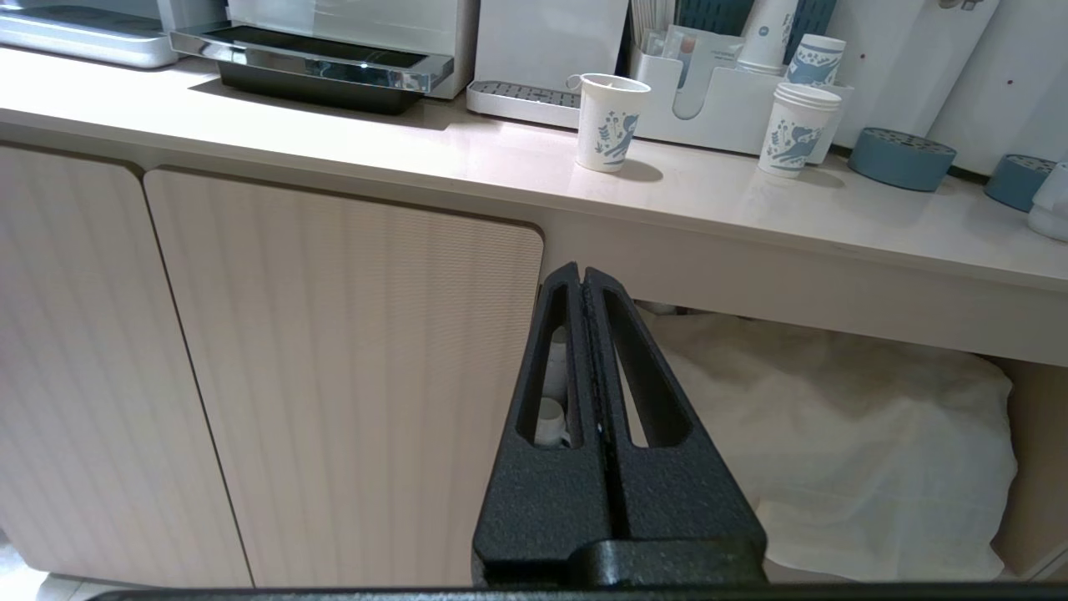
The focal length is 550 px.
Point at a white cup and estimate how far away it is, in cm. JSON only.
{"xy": [613, 94], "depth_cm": 54.1}
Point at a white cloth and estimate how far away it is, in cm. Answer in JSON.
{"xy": [854, 422], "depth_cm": 79.4}
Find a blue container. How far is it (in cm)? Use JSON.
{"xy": [1021, 172], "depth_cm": 71.2}
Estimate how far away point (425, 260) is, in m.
0.562
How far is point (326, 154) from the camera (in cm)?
52.3
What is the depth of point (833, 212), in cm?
60.2
